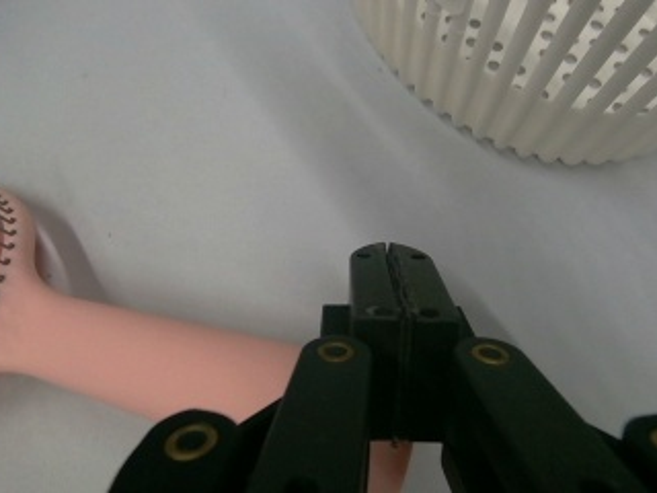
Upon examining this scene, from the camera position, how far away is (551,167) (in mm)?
141

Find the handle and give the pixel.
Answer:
(142, 356)

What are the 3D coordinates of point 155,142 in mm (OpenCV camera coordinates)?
(-57, -34, 149)

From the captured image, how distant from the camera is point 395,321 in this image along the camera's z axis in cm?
7.4

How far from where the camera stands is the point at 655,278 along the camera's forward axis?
128mm

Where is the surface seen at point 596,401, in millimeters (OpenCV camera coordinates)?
(73, 42, 118)

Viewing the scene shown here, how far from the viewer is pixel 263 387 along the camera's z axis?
0.086m

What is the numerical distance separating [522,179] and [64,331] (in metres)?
0.136

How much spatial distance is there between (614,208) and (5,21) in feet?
0.739

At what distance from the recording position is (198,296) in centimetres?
13.2

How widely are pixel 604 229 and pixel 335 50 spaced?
10.6 cm

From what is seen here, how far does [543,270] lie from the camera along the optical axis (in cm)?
13.0

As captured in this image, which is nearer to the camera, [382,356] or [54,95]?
[382,356]

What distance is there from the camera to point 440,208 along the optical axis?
0.449ft

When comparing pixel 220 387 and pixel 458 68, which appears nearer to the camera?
pixel 220 387

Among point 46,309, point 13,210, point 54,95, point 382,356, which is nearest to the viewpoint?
point 382,356

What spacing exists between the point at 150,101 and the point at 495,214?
0.396ft

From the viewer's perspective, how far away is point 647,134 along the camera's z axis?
11.8 centimetres
